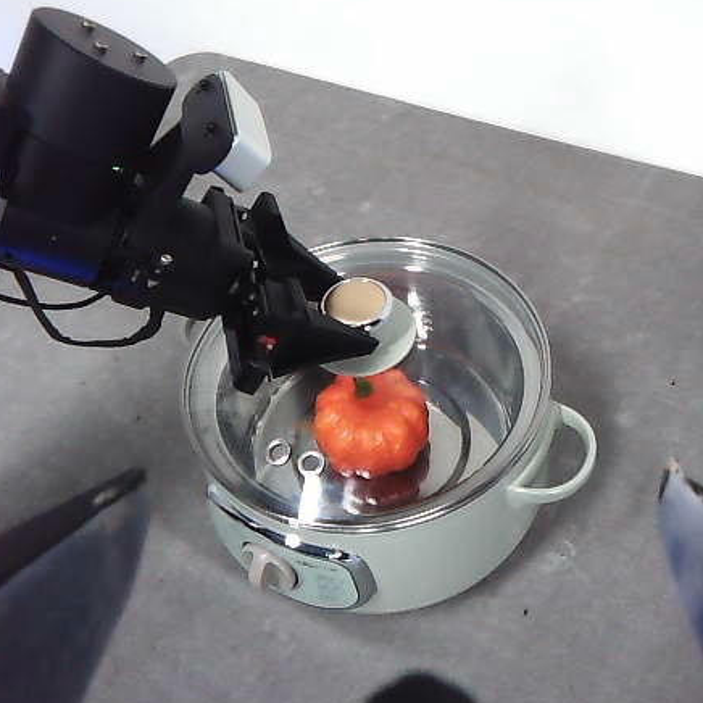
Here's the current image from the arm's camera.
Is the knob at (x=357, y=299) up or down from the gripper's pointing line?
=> Down.
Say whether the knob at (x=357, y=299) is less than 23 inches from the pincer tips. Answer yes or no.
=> Yes.
